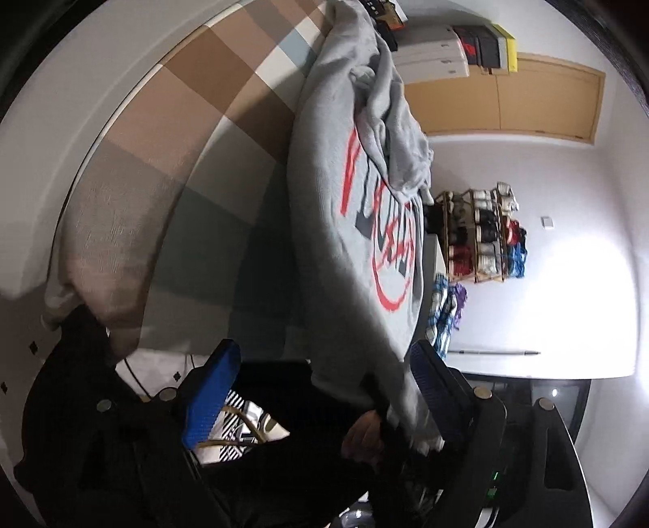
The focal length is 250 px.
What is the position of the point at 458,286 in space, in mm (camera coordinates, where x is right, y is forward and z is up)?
(814, 1398, -83)

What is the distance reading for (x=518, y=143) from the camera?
1.443 meters

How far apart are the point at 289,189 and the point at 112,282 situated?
5.18 inches

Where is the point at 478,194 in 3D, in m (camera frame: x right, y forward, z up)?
(0.996, 1.367, 0.518)

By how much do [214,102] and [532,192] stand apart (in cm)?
211.4

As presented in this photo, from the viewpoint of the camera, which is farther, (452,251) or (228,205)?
(452,251)

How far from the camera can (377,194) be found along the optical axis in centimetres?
33.7

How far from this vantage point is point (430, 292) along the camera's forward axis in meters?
0.575

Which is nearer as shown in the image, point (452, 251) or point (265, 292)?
point (265, 292)

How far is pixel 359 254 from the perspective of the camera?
293 millimetres

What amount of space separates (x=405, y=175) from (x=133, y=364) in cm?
37.9

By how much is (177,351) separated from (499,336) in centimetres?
175.3

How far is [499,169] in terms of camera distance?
1538 mm

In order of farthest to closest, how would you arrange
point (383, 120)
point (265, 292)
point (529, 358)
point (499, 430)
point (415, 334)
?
1. point (529, 358)
2. point (415, 334)
3. point (383, 120)
4. point (265, 292)
5. point (499, 430)

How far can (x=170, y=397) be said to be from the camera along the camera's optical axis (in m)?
0.067

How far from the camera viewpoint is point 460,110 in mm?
1487

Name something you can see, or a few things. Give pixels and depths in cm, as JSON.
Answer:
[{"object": "checked bed cover", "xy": [170, 134], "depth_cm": 9.9}]

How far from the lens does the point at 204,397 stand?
0.247ft
